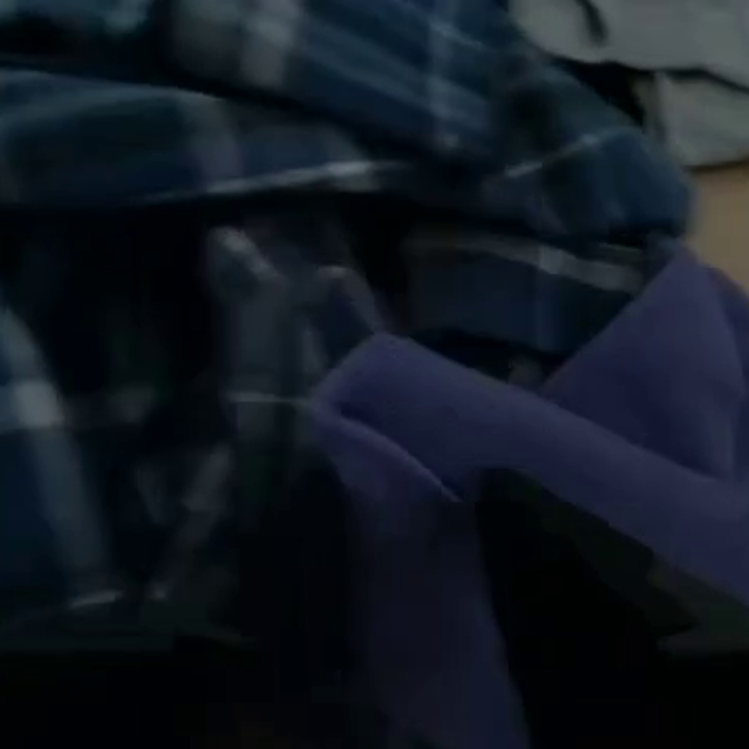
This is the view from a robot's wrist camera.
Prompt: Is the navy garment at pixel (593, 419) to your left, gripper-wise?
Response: Nope.

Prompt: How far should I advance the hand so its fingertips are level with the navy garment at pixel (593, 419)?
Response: 5 millimetres.

